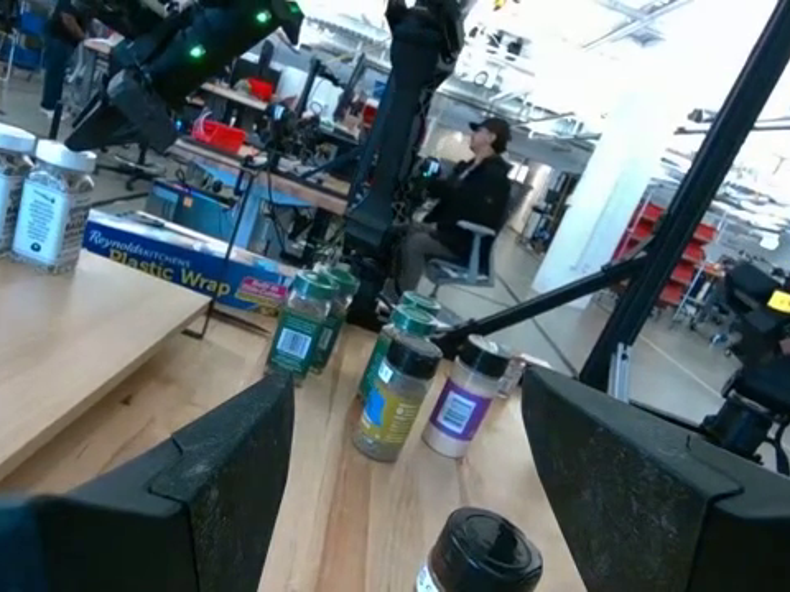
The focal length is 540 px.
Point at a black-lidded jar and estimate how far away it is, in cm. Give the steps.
Pixel: (484, 559)
Edge pixels: (432, 549), (537, 549)
Size in the image = 537 - 432 = 105 px
Physical size ≈ 4.6 cm
Distance = focal length × physical size / size in the image = 540 × 4.6 / 105 = 23.7 cm
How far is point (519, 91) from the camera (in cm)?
451.5
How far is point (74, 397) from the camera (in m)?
0.324
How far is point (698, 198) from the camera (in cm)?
67.9
